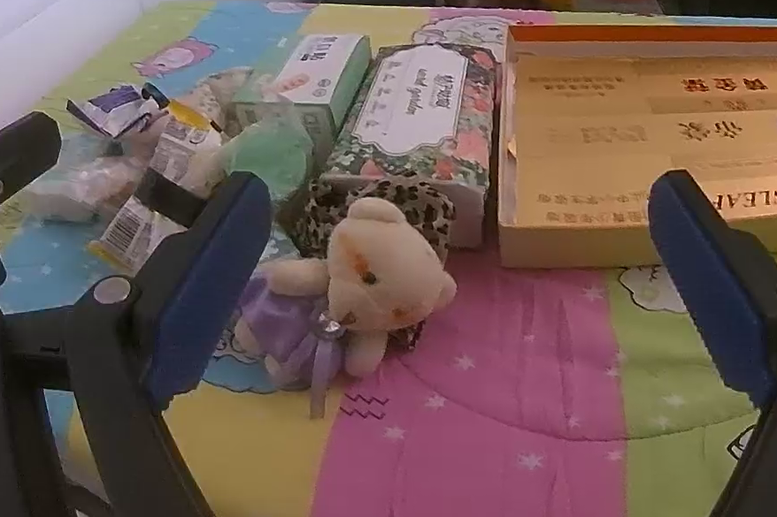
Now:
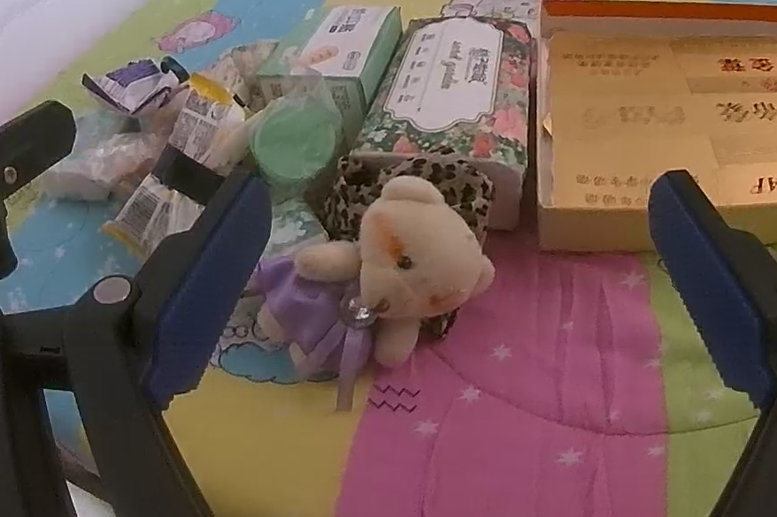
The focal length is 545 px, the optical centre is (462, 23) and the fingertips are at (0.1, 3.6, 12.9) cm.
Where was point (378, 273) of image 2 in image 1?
[345, 288]
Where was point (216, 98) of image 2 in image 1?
[193, 124]
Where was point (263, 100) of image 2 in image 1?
[239, 125]
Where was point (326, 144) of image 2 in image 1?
[298, 167]
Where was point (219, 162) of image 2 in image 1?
[197, 184]
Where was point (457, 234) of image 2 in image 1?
[418, 252]
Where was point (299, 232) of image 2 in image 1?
[272, 251]
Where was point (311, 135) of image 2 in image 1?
[284, 159]
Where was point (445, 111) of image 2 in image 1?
[410, 136]
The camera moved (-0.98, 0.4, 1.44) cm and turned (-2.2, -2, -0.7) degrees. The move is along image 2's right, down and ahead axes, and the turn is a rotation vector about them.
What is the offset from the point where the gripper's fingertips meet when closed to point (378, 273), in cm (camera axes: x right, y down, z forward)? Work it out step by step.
Same point in image 1: (345, 288)
Lens distortion: too large to triangulate
Depth by eye ≈ 19.0 cm
Right of the camera ≈ -3.2 cm
Down from the camera ≈ 9.5 cm
Offset = (right, down, depth) − fingertips = (-3.2, 9.5, 19.0) − (0.1, 3.6, 12.9) = (-3.3, 5.9, 6.1) cm
Would closing now pinch that exact spot? no
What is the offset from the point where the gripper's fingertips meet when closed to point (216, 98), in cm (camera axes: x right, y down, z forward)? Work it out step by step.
Same point in image 1: (193, 124)
Lens distortion: too large to triangulate
Depth by eye ≈ 28.2 cm
Right of the camera ≈ -13.9 cm
Down from the camera ≈ 4.2 cm
Offset = (right, down, depth) − fingertips = (-13.9, 4.2, 28.2) − (0.1, 3.6, 12.9) = (-14.0, 0.6, 15.3) cm
Would closing now pinch that exact spot? no
